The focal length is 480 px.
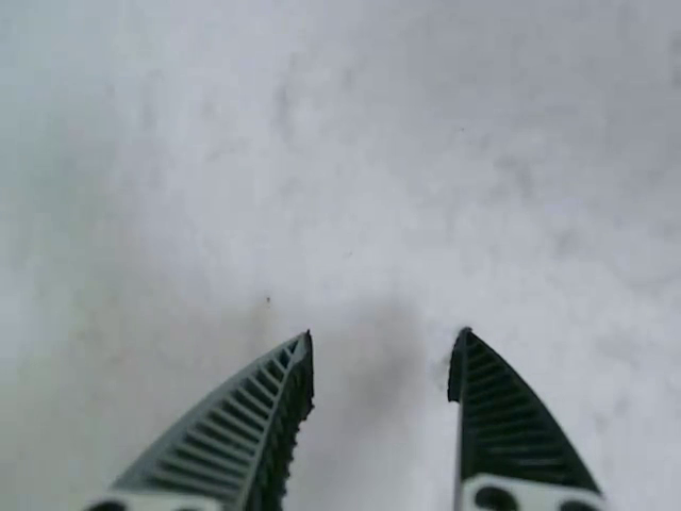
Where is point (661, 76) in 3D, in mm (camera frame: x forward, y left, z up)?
(175, -117, 66)

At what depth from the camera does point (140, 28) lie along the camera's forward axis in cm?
20.7

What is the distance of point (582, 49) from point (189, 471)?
0.624 ft

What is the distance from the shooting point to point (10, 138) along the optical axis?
0.664ft

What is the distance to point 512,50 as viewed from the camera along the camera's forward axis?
184 mm

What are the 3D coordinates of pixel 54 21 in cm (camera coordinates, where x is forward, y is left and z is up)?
(21.1, 12.6, 10.3)

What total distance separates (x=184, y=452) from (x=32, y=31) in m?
0.21

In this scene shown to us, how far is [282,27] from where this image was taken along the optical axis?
199mm

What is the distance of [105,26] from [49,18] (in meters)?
0.03

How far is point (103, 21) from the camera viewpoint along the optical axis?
0.21m

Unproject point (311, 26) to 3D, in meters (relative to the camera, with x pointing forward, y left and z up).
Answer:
(0.197, 0.012, 0.094)

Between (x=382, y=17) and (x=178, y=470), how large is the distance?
0.18 m

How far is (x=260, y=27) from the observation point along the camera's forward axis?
19.9 centimetres

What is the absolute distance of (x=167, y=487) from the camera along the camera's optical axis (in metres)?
0.08

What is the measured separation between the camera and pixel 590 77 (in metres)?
0.18

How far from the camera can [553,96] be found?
0.586 ft
